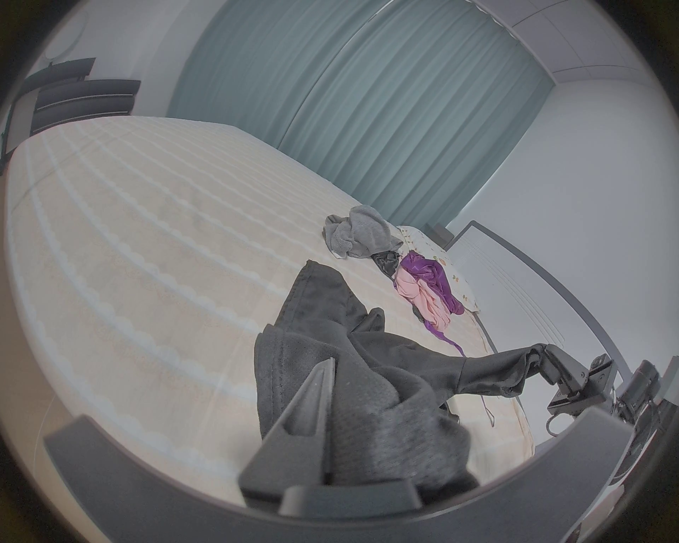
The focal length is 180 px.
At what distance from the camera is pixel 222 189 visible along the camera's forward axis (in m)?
0.37

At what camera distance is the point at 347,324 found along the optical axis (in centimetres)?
26.4

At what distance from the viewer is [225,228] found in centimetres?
29.2

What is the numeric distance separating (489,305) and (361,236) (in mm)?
857

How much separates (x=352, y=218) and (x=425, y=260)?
0.852 ft

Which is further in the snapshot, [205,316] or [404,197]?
[404,197]

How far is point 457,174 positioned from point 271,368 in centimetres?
188.7

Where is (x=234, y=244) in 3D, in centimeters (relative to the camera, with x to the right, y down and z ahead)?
(-17.4, -4.5, 28.0)

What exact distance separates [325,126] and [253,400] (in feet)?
5.71

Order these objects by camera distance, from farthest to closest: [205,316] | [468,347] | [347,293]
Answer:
[468,347] → [347,293] → [205,316]

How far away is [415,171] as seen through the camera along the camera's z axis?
4.551ft

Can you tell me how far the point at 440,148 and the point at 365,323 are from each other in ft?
5.55

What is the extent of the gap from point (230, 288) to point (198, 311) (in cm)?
5.5

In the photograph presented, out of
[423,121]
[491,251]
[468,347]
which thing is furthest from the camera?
[423,121]

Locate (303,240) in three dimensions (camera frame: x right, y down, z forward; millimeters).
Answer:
(-83, -74, 419)

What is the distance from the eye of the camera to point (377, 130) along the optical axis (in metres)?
1.25

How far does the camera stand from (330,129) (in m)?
1.28

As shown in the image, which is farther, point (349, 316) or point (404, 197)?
point (404, 197)

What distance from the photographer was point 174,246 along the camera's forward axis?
0.20 meters

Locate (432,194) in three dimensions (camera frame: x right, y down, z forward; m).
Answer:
(0.844, -0.701, 1.480)

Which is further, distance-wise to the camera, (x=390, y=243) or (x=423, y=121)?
(x=423, y=121)

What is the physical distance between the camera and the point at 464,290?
853mm

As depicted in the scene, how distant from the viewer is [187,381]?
0.400ft
